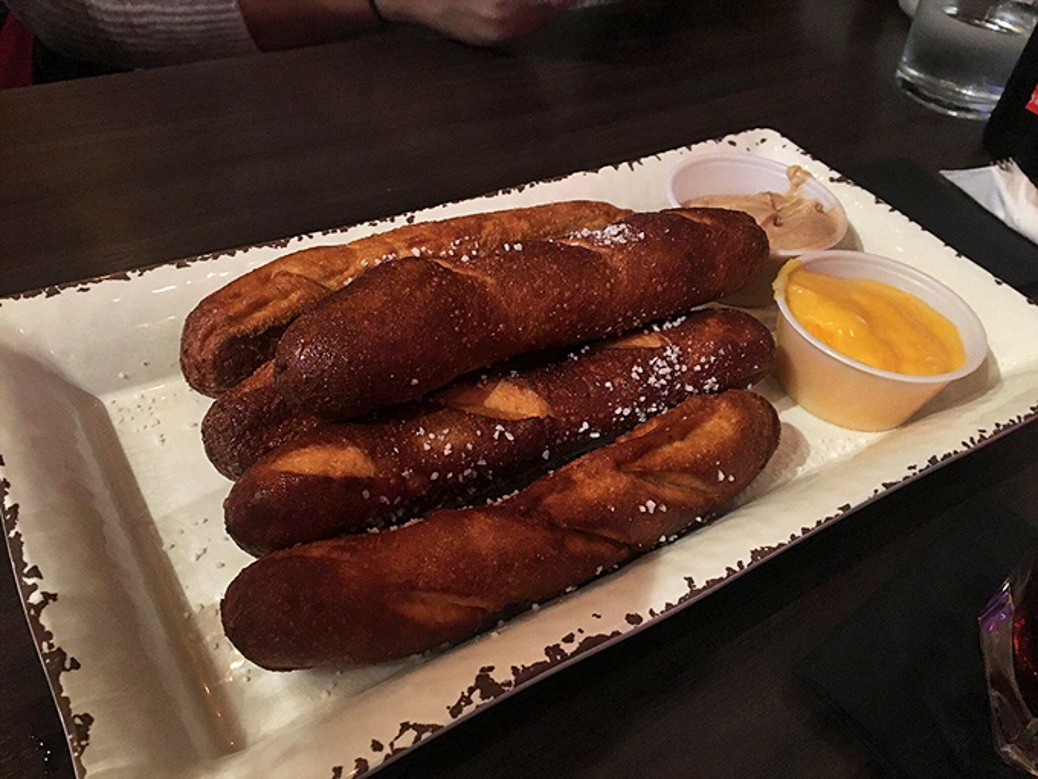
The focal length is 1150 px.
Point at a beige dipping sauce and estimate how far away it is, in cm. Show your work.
Pixel: (783, 214)
Edges: (696, 197), (838, 228)
Span in the image = sqrt((838 - 696)**2 + (228 - 197)**2) = 145 px
True span ~ 5.2 cm
Depth = focal length * true span / span in the image = 1150 * 5.2 / 145 = 41.2 cm
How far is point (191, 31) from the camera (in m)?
0.534
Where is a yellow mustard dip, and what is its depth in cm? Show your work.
Pixel: (872, 323)
Edges: (776, 281), (965, 361)
Span in the image = sqrt((965 - 776)**2 + (361 - 281)**2) = 205 px
True span ~ 6.5 cm
Depth = focal length * true span / span in the image = 1150 * 6.5 / 205 = 36.5 cm
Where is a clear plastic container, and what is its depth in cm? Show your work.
Pixel: (855, 378)
Edges: (779, 381), (974, 313)
Span in the image = sqrt((974 - 779)**2 + (381 - 313)**2) = 207 px
True span ~ 6.5 cm
Depth = focal length * true span / span in the image = 1150 * 6.5 / 207 = 36.1 cm
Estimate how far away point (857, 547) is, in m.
0.325
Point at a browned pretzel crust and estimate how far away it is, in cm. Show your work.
Pixel: (496, 543)
Edges: (235, 643), (776, 437)
Span in the image = sqrt((776 - 235)**2 + (643 - 437)**2) = 579 px
True span ~ 14.4 cm
Depth = focal length * true span / span in the image = 1150 * 14.4 / 579 = 28.6 cm
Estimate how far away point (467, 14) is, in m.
0.535
